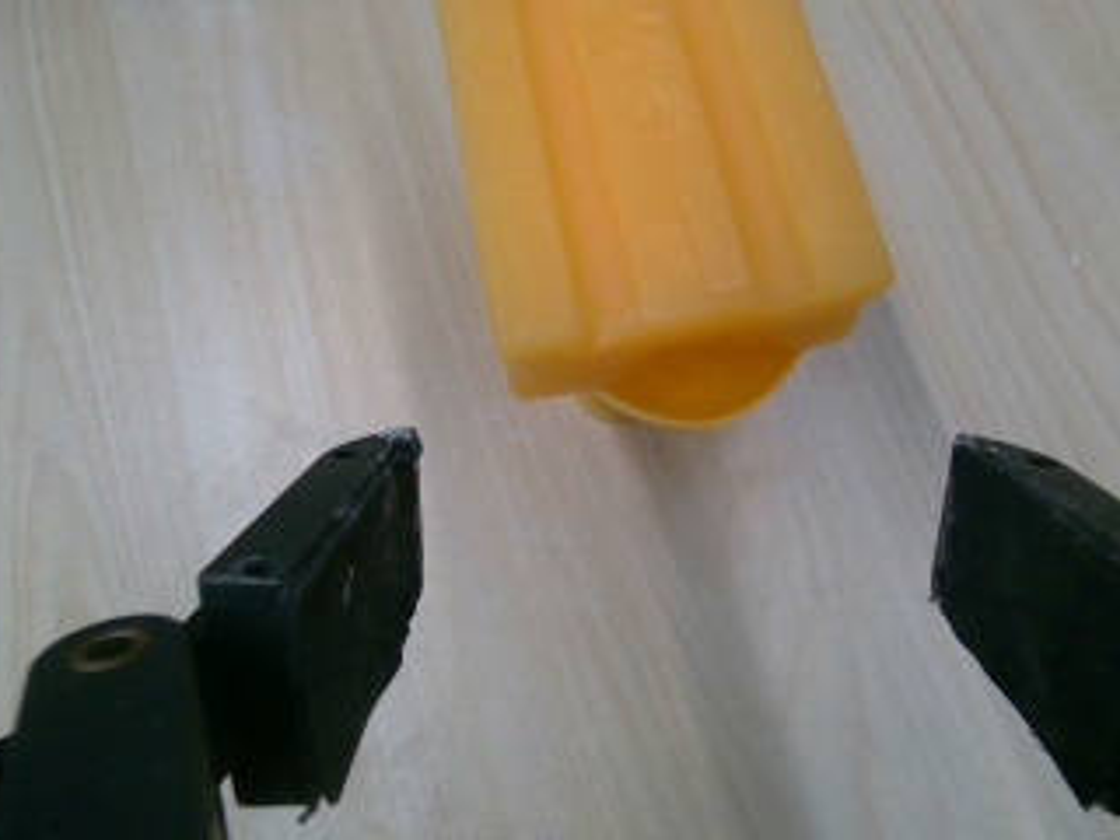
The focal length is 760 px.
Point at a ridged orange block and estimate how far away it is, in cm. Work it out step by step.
Pixel: (684, 257)
Opposite edges: (474, 229), (854, 167)
Size in pixels = sqrt((854 - 474)**2 + (229 - 167)**2) = 385 px
Physical size ~ 7.0 cm
Distance = focal length * physical size / size in pixels = 760 * 7.0 / 385 = 13.8 cm
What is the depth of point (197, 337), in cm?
22.2
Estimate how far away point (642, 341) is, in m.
0.132
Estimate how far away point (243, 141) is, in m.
0.241
